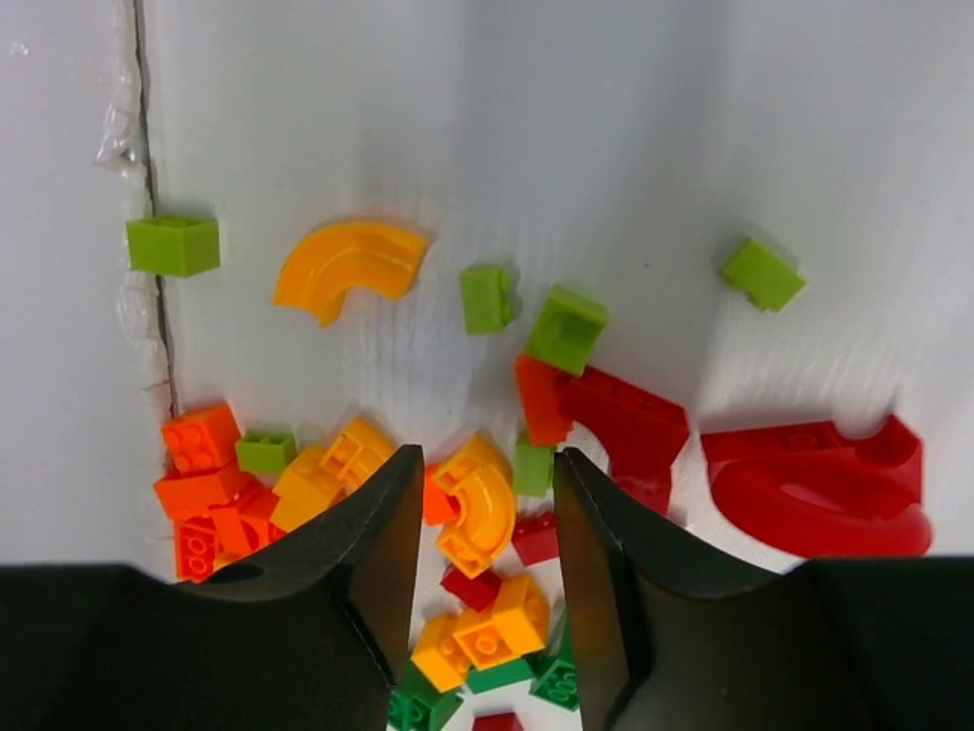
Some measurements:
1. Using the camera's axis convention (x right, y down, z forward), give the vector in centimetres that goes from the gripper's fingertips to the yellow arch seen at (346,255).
[-3.6, -5.2, 0.4]
